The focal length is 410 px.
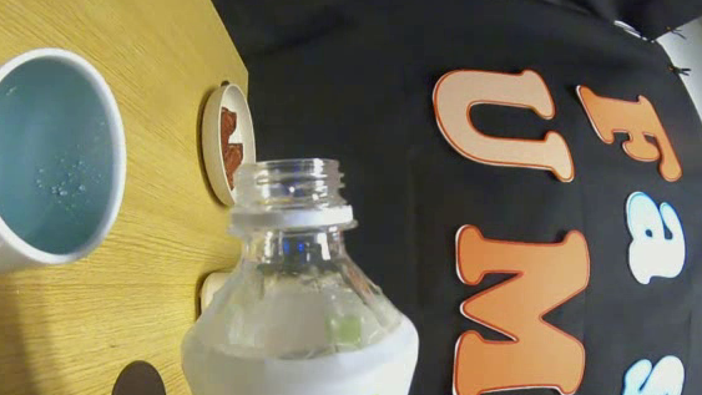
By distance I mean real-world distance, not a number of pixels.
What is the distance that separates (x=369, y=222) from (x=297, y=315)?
0.658 meters

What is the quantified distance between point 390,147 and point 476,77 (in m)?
0.314

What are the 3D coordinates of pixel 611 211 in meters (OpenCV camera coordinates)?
(0.587, -0.011, 0.800)

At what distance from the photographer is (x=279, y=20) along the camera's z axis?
0.914 meters

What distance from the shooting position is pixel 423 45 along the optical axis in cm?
90.9

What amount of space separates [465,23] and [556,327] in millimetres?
859

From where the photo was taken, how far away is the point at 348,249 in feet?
2.362

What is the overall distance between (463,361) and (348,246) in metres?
0.317

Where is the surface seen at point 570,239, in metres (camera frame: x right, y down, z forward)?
(0.449, 0.069, 0.754)

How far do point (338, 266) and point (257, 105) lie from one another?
2.616 feet

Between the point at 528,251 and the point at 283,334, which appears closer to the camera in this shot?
the point at 283,334

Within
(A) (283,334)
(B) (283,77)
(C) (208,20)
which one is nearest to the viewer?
(A) (283,334)

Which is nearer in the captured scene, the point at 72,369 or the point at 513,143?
the point at 72,369

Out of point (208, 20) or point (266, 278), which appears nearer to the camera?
point (266, 278)

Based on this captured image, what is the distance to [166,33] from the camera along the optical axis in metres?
0.468

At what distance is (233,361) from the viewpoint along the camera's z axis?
75 millimetres

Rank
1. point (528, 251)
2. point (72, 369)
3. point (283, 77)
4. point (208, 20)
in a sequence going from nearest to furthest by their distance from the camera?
point (72, 369)
point (208, 20)
point (528, 251)
point (283, 77)

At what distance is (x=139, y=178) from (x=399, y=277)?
0.478 metres

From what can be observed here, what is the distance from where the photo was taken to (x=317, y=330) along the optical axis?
7.9 centimetres

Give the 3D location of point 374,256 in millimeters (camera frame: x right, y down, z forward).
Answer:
(42, 117, 716)

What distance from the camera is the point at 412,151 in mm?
797

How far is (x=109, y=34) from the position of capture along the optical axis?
12.89 inches

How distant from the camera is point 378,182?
30.24 inches
